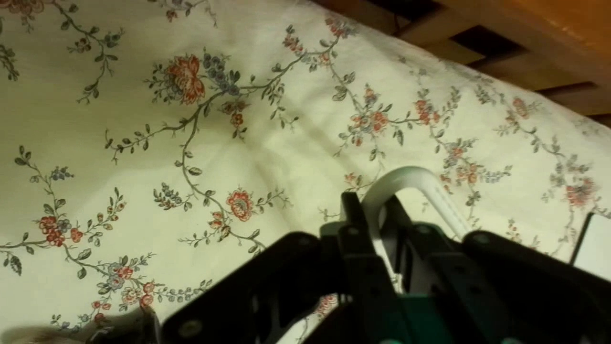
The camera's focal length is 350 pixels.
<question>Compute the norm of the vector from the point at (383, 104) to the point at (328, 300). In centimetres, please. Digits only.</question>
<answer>19.4</answer>
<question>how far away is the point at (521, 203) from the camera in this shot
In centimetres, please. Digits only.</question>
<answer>38.8</answer>
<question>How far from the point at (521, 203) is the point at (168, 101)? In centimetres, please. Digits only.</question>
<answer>37.6</answer>
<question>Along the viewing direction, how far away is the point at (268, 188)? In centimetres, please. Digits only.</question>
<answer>30.4</answer>
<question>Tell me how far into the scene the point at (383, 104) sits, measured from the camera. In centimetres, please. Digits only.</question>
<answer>33.3</answer>
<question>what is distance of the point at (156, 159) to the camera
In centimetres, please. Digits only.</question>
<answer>27.7</answer>
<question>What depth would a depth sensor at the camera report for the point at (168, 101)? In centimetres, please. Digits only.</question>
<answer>27.6</answer>
